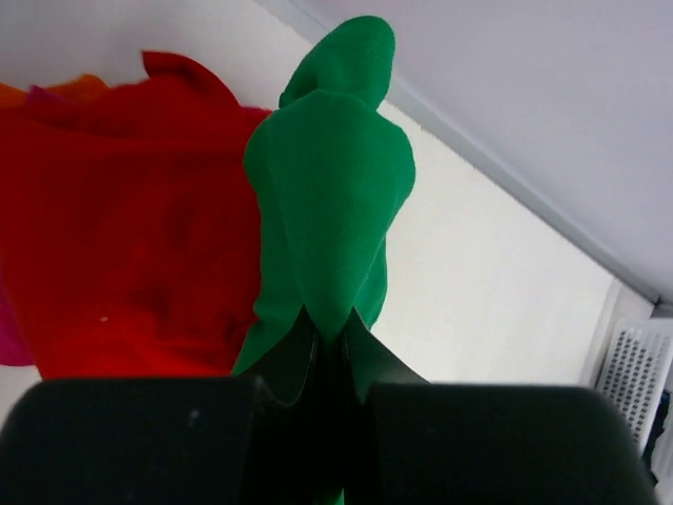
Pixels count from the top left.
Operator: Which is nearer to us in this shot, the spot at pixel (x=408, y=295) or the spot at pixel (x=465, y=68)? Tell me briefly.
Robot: Closer: the spot at pixel (x=465, y=68)
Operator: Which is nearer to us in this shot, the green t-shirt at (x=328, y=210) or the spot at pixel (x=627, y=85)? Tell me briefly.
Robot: Closer: the green t-shirt at (x=328, y=210)
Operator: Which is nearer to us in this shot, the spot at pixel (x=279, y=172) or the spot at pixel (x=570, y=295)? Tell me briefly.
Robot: Closer: the spot at pixel (x=279, y=172)
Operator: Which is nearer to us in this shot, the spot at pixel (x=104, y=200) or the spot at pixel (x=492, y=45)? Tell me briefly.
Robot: Closer: the spot at pixel (x=104, y=200)
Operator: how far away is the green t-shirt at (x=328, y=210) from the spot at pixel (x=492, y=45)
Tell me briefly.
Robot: Best guess: 29.9 cm.
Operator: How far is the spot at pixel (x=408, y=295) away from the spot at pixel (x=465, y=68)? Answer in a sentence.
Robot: I get 24.7 cm.
